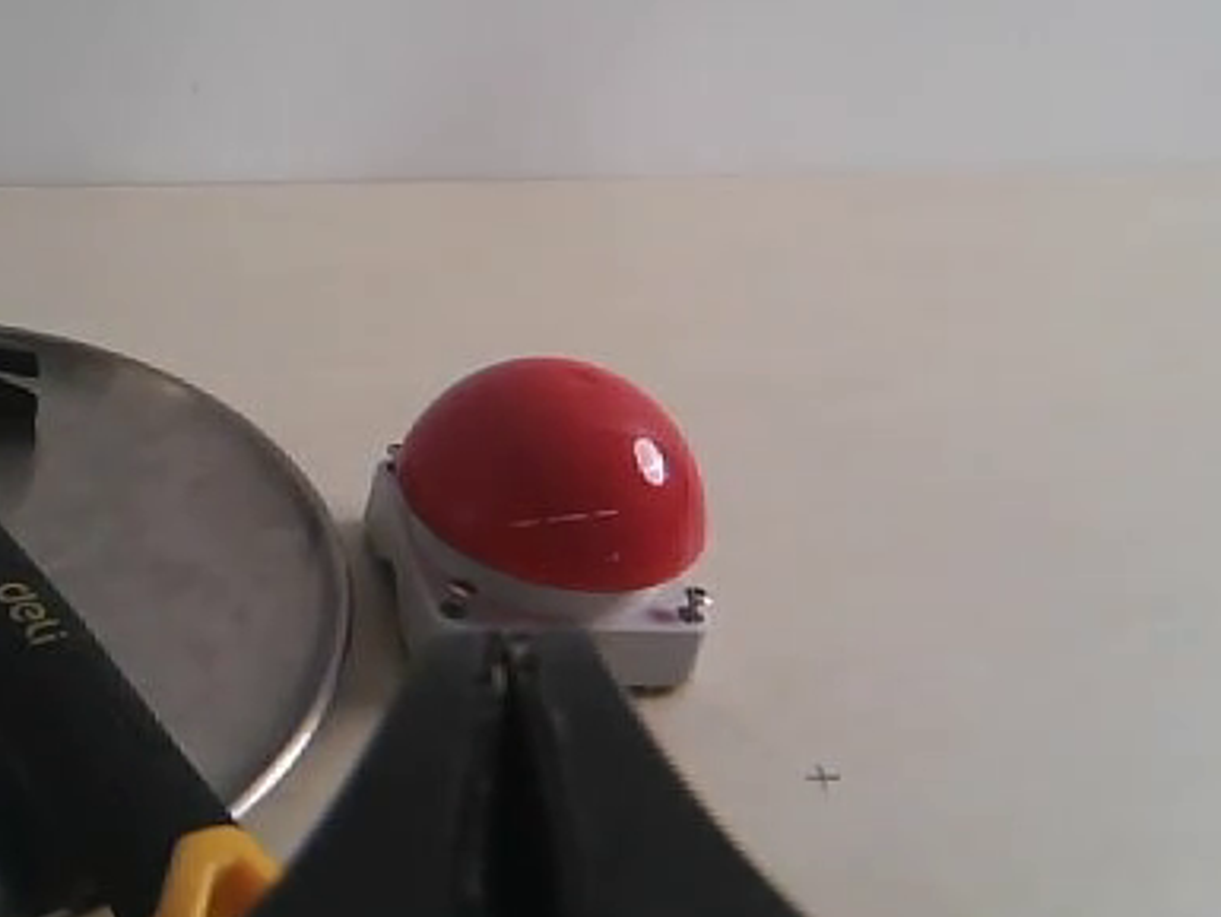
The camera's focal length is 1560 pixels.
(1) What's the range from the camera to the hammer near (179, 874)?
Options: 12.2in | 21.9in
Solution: 12.2in
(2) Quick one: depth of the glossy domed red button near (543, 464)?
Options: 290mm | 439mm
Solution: 439mm
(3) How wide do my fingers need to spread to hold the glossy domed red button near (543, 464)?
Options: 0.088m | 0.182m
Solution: 0.088m
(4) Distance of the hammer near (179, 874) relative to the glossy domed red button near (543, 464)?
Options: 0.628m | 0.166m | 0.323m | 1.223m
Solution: 0.166m
